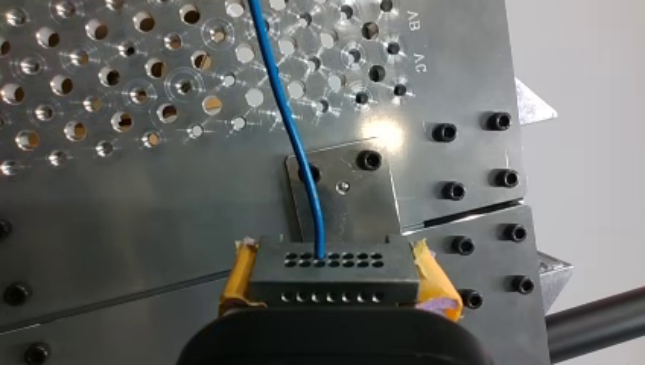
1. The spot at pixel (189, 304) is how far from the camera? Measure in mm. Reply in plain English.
The depth of the spot at pixel (189, 304) is 221 mm.
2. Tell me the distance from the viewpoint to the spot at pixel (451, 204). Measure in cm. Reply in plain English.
Seen from the camera, the spot at pixel (451, 204) lies at a depth of 23.9 cm.
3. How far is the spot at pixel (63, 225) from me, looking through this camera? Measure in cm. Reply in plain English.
The spot at pixel (63, 225) lies at roughly 20.6 cm from the camera.
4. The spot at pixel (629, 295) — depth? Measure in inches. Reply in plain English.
The spot at pixel (629, 295) is at a depth of 12.4 in.
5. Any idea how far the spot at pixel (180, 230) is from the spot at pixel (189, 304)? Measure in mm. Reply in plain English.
The spot at pixel (189, 304) lies at a distance from the spot at pixel (180, 230) of about 37 mm.
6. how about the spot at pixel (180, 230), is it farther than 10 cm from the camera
Yes.
